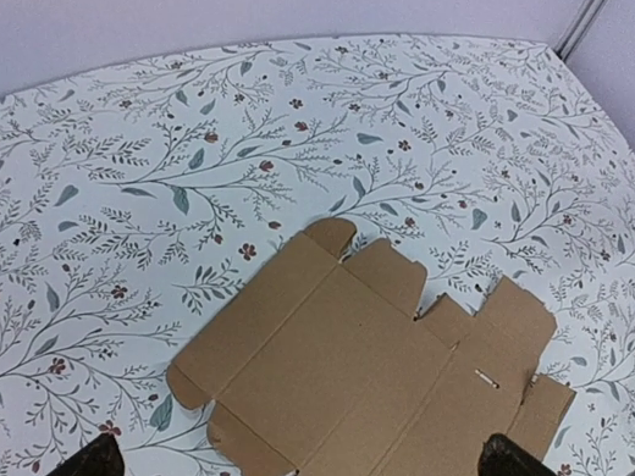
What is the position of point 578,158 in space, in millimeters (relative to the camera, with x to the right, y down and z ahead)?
(409, -127, 559)

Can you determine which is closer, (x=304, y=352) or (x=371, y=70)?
(x=304, y=352)

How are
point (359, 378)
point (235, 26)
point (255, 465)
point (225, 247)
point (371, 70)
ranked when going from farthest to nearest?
point (371, 70)
point (235, 26)
point (225, 247)
point (359, 378)
point (255, 465)

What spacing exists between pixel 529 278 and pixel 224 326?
1.099 ft

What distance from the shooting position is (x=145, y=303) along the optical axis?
1.151 feet

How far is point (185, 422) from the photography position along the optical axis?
30.8 cm

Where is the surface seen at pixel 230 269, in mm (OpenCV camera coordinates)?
(-81, 29, 381)

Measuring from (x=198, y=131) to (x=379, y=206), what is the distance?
0.728ft

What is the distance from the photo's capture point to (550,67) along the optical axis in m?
0.679

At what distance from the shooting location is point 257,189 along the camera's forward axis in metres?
0.429

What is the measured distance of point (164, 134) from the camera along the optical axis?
44.5 centimetres

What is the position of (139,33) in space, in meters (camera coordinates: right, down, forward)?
(-0.233, -0.274, 0.474)

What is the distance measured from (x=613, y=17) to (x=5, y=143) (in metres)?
1.055

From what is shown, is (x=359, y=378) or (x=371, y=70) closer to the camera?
(x=359, y=378)

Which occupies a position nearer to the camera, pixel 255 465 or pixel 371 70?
pixel 255 465

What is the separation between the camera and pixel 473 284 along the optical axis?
0.416 metres

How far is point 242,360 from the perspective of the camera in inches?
13.39

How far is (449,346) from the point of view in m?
0.376

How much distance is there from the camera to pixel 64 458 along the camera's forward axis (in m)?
0.270

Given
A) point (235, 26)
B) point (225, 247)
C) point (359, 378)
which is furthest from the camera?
point (235, 26)

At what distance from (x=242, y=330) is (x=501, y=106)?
500mm

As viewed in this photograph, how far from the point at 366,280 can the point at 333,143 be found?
0.175m

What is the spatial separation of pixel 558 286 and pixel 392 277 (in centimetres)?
22.1
